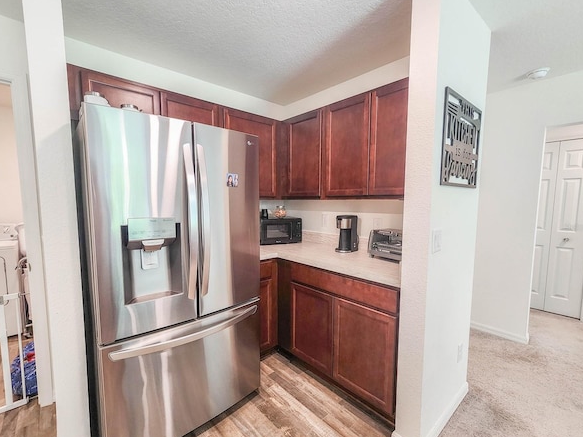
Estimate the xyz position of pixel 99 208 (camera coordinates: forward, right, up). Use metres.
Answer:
(1.09, -0.83, 0.04)

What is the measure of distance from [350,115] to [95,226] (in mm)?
1779

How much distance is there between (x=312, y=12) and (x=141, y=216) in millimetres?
1430

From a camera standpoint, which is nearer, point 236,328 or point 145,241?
point 145,241

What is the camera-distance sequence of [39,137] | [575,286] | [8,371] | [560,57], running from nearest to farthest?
[39,137] → [8,371] → [560,57] → [575,286]

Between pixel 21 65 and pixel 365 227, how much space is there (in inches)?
104

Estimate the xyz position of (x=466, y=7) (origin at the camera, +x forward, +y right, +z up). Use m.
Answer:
(1.40, 0.88, 1.07)

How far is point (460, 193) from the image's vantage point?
5.08 feet

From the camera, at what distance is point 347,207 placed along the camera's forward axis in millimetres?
2506

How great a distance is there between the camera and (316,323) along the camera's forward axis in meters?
1.89

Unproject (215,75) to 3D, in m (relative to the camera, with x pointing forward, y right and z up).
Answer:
(2.23, -0.65, 1.21)

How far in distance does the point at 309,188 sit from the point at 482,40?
1.44 metres

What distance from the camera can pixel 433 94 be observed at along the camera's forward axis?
1257 mm

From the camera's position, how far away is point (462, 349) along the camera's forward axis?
1769 millimetres

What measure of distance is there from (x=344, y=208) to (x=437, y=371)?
146 centimetres

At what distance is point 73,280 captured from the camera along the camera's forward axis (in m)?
1.23

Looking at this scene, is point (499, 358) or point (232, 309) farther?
point (499, 358)

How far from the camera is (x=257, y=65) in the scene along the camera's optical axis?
206 cm

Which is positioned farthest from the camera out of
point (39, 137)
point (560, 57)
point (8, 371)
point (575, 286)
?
point (575, 286)

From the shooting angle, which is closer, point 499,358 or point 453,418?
point 453,418

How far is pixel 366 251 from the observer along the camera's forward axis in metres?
2.22

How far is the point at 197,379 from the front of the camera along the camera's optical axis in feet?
4.64

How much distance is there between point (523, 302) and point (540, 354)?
0.44m
